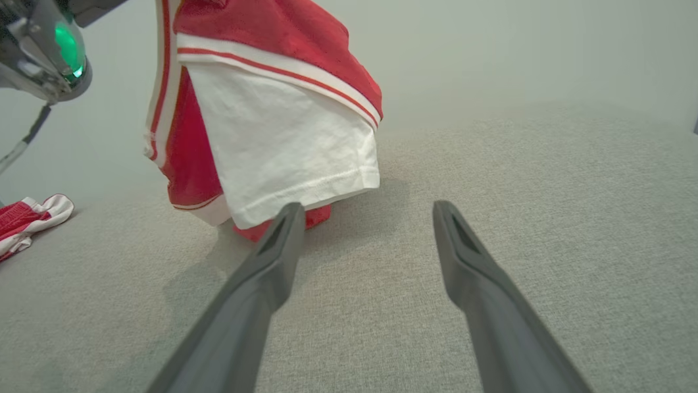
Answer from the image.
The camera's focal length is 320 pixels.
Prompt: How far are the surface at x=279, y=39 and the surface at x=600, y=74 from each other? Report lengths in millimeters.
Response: 868 millimeters.

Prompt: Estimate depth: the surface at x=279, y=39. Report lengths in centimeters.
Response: 22.3 centimeters.

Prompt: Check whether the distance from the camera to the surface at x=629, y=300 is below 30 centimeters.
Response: Yep.

